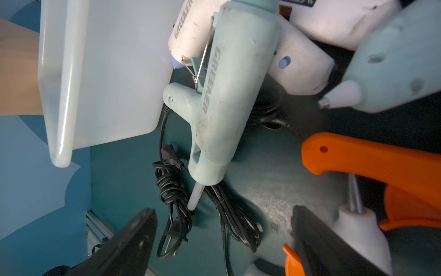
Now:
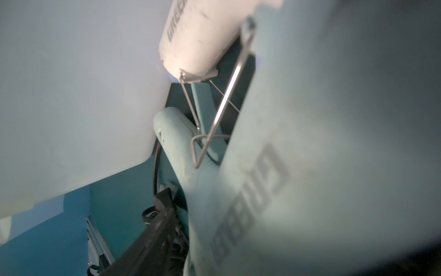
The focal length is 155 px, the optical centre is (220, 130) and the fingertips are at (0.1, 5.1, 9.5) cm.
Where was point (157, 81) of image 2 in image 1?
[163, 68]
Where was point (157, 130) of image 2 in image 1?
[166, 97]
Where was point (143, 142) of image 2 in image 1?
[152, 112]
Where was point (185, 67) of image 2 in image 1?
[184, 53]
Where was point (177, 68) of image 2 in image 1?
[180, 55]
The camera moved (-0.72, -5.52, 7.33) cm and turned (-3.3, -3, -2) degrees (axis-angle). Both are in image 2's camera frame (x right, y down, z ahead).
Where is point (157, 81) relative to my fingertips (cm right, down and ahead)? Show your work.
Same point in image 1: (163, 68)
Lens distortion: small, but non-square pixels can throw off triangulation
Depth ≈ 14.8 cm
Right of the camera ≈ -6.0 cm
Down from the camera ≈ -4.4 cm
Offset = (right, down, depth) − fingertips = (-6.0, -4.4, 14.8) − (0.1, 5.1, 9.5) = (-6.1, -9.5, 5.3) cm
Between the fingers? no
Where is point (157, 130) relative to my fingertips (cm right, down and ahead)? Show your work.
Same point in image 1: (166, 97)
Lens distortion: small, but non-square pixels can throw off triangulation
Depth ≈ 12.3 cm
Right of the camera = (x − centre x) × depth ÷ focal length = (157 − 220) × 12.3 ÷ 155 = -5.0 cm
Down from the camera = (y − centre y) × depth ÷ focal length = (130 − 130) × 12.3 ÷ 155 = 0.0 cm
Offset = (right, down, depth) − fingertips = (-5.0, 0.0, 12.3) − (0.1, 5.1, 9.5) = (-5.1, -5.1, 2.8) cm
Between the fingers? no
